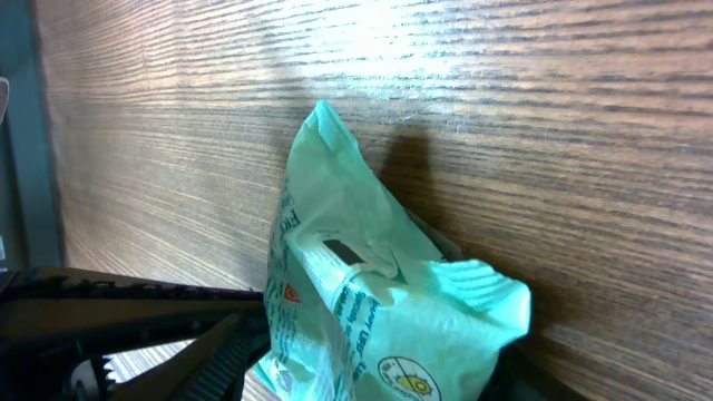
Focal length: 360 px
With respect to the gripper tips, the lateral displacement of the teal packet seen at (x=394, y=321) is 0.009 metres to the right.
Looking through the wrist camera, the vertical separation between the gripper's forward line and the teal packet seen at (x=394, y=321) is 0.019 metres up.
